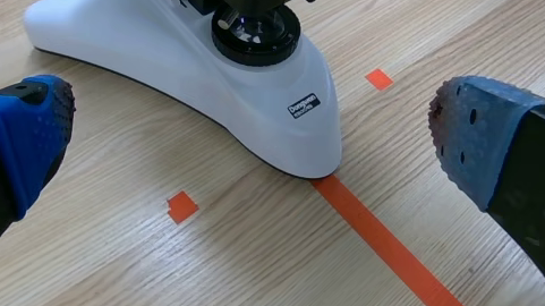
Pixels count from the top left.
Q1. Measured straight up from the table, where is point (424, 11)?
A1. around 0.0 cm

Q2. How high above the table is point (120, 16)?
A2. around 5.7 cm

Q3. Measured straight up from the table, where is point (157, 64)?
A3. around 4.5 cm

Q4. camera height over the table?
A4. around 30.6 cm

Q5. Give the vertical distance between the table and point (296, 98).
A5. around 5.9 cm

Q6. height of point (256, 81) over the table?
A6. around 6.7 cm

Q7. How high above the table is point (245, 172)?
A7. around 0.0 cm

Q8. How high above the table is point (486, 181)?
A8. around 22.1 cm

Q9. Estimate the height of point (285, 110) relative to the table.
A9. around 5.7 cm

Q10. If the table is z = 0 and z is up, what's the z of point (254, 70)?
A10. around 7.1 cm

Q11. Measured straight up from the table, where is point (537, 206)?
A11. around 22.9 cm

